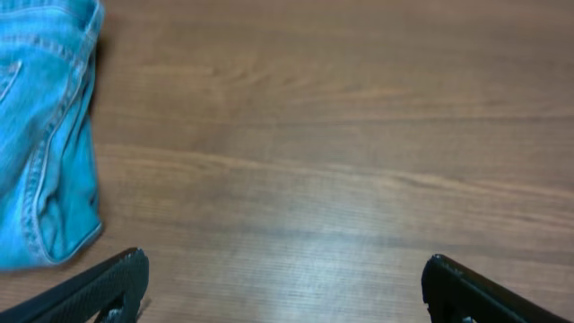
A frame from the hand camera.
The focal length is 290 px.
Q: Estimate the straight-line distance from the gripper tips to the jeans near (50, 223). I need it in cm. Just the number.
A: 21.5
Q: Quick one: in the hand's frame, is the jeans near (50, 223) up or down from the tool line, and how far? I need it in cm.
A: 6.5 down
